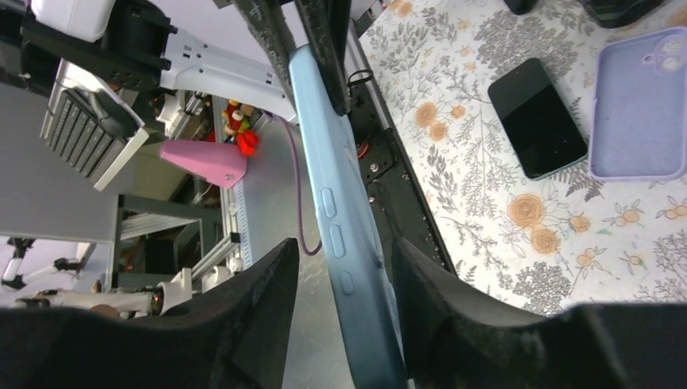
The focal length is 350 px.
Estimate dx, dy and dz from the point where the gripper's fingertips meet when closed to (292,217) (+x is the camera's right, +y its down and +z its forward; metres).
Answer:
(-0.115, 0.022, 0.601)

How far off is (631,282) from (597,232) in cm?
5.5

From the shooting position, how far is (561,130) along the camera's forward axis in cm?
39.5

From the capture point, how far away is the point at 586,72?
1.293ft

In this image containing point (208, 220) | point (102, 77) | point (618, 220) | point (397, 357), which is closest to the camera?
point (397, 357)

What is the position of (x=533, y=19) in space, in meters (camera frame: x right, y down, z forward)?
(0.242, -0.232, 0.450)

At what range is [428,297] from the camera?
83mm

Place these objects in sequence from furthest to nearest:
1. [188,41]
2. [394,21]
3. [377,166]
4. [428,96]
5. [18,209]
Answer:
[18,209]
[394,21]
[377,166]
[428,96]
[188,41]

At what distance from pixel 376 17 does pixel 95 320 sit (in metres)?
0.763

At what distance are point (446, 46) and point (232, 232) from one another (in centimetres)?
66.3

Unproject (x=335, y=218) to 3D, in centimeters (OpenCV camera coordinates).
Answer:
(-0.4, 0.6, 11.2)

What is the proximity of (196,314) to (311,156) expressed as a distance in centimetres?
7.2

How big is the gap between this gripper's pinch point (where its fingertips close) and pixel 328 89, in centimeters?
6.8

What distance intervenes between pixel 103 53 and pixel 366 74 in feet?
1.399

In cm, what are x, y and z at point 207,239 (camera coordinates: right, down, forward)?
(-87.8, 25.8, 220.6)

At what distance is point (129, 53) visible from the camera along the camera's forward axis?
0.386 meters

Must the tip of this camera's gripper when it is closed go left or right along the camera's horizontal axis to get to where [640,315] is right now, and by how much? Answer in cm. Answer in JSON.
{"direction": "right", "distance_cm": 2.9}

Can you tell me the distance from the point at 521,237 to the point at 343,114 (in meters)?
0.336

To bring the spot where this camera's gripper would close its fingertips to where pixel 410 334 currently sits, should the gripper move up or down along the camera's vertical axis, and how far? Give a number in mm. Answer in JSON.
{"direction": "down", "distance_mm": 20}

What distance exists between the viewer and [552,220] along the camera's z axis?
1.286ft

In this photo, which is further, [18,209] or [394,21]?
[18,209]

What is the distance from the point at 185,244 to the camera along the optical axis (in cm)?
243.3

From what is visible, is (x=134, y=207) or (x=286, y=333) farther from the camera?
(x=134, y=207)

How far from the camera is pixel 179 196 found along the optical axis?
2.407 metres

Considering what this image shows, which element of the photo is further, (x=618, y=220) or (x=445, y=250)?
(x=445, y=250)

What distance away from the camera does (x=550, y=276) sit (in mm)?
383

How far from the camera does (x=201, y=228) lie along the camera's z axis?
2.243 meters
